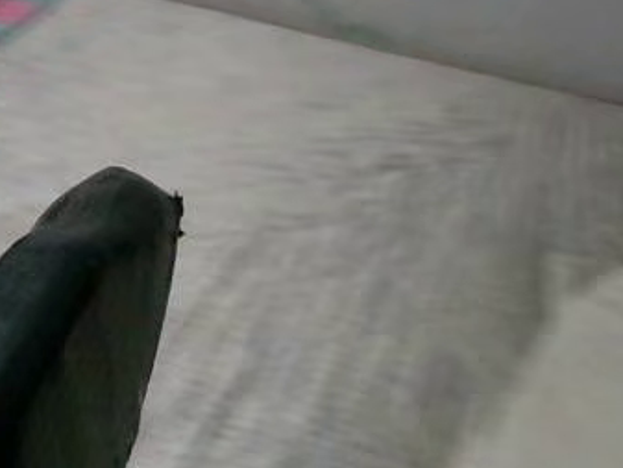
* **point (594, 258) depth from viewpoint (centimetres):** 85.5
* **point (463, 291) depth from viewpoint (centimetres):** 78.1
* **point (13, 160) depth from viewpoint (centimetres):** 90.2
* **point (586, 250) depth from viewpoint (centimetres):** 86.4
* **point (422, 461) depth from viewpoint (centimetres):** 60.1
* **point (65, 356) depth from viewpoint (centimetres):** 6.7
